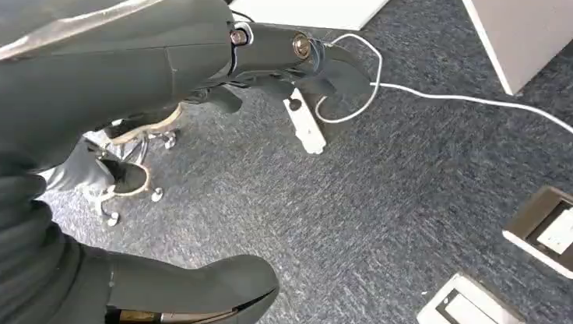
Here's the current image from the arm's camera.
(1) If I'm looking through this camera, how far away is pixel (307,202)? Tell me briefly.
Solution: Estimated at 28.2 inches.
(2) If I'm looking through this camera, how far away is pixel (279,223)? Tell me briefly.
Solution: Estimated at 28.1 inches.
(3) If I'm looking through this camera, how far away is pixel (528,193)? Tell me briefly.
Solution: Estimated at 22.2 inches.
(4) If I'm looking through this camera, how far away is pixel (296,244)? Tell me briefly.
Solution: Estimated at 26.5 inches.
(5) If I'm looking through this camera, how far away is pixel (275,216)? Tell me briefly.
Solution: Estimated at 28.7 inches.
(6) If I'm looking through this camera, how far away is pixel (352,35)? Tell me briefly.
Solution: Estimated at 37.0 inches.
